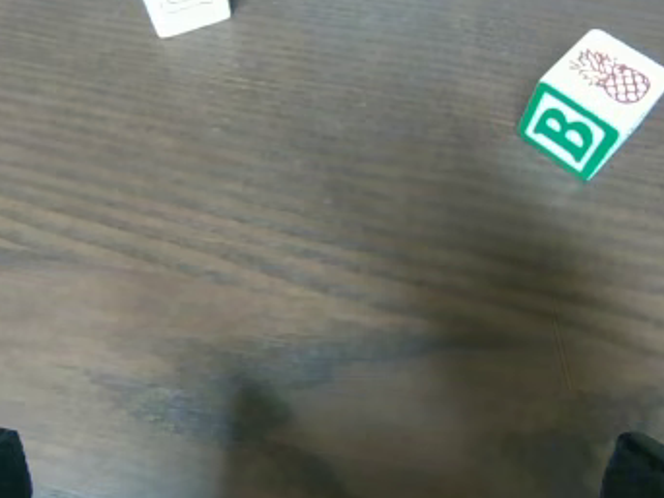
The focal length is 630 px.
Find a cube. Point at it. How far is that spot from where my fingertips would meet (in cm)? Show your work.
Where the fingertips would meet: at (302, 466), depth: about 9.5 cm
Cube: at (603, 86), depth: about 19.2 cm
Forward = object depth - fingertip depth = 19.2 - 9.5 = 9.7 cm
Right of the fingertips: about 9.1 cm
Down from the fingertips: about -8.2 cm
Distance = sqrt(forward^2 + right^2 + down^2) = sqrt(9.7^2 + 9.1^2 + (-8.2)^2) = 15.6 cm
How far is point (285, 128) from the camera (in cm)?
22.5
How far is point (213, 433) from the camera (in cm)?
18.1
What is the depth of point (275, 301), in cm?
19.8
